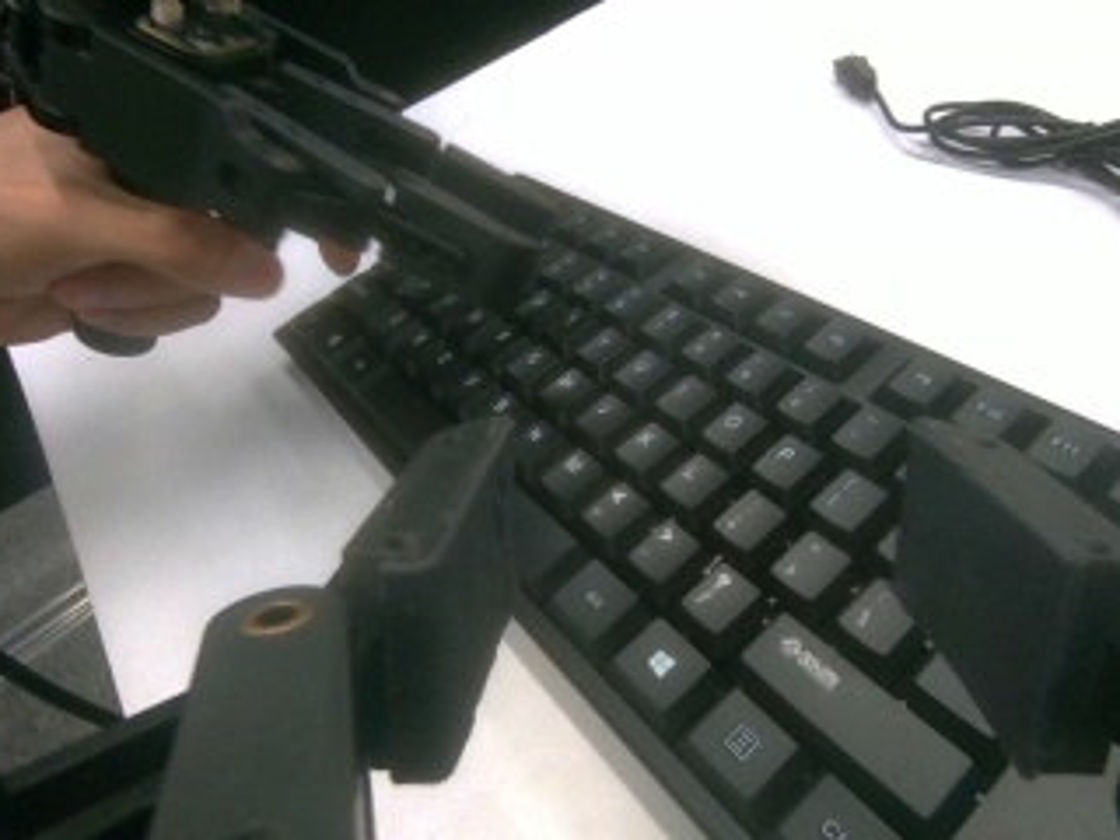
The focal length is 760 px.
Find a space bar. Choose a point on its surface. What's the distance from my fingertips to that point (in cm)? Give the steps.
Where the fingertips would meet: at (699, 464), depth ≈ 11.2 cm
Space bar: at (894, 754), depth ≈ 13.9 cm
Forward = object depth - fingertip depth = 13.9 - 11.2 = 2.7 cm
Right of the fingertips ≈ 3.8 cm
Down from the fingertips ≈ 5.5 cm
Distance = sqrt(forward^2 + right^2 + down^2) = sqrt(2.7^2 + 3.8^2 + 5.5^2) = 7.2 cm
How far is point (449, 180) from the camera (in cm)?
23.7
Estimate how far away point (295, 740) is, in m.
0.052
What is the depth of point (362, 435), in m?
0.248
